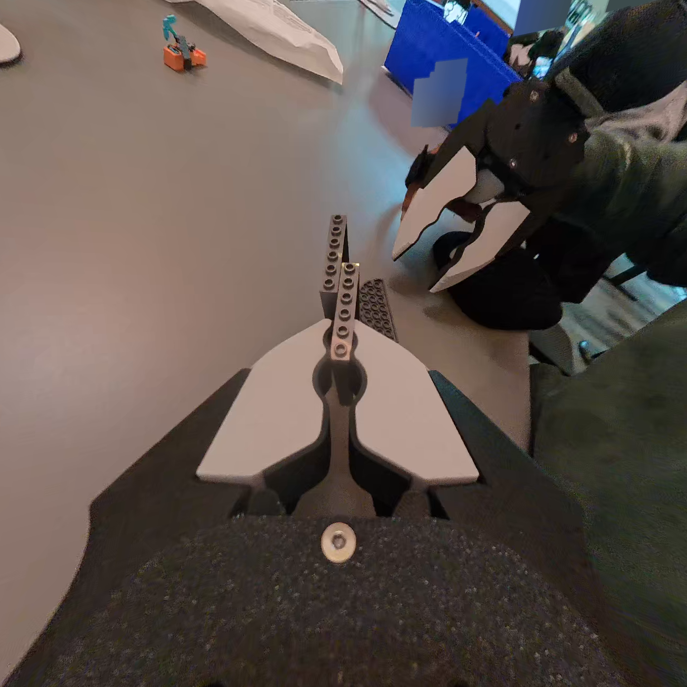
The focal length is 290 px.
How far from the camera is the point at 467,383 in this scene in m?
0.252

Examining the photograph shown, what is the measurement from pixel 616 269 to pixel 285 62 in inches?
139.80

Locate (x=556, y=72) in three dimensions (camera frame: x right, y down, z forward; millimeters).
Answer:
(136, -173, 184)

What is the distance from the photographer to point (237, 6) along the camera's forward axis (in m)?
0.329

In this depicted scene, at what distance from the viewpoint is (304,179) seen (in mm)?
287

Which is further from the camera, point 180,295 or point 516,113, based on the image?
point 516,113

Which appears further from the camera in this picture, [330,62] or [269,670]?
[330,62]

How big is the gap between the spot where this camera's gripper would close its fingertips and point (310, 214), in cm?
16.8

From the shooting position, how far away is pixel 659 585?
5.65 inches

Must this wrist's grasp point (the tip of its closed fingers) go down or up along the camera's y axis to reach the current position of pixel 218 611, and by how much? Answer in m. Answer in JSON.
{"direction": "down", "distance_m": 0.048}

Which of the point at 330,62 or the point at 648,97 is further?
the point at 330,62

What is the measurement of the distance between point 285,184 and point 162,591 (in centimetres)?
29.5

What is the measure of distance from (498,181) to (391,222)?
110 mm

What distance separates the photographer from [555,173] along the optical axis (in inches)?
8.34

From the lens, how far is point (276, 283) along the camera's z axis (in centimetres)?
21.5

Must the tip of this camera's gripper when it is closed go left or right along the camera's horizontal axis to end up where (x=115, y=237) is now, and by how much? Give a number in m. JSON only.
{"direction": "left", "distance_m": 0.140}

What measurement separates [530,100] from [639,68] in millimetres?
81

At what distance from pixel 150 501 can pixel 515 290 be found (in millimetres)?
363

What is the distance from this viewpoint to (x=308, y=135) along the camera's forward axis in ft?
1.073

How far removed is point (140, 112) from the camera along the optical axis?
0.235 meters

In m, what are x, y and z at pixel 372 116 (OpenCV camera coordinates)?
(0.043, -0.338, 0.429)

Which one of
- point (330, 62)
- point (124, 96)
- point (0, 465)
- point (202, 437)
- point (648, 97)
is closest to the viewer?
point (202, 437)

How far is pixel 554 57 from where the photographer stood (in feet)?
3.042

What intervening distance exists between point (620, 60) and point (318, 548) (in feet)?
0.761

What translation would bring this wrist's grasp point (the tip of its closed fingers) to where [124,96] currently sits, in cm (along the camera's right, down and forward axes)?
(-17.7, -19.2, 9.1)

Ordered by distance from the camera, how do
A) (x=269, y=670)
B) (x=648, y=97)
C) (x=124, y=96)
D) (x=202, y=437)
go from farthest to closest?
(x=124, y=96) → (x=648, y=97) → (x=202, y=437) → (x=269, y=670)

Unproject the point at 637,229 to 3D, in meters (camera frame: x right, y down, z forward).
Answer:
(0.316, -0.123, 0.310)
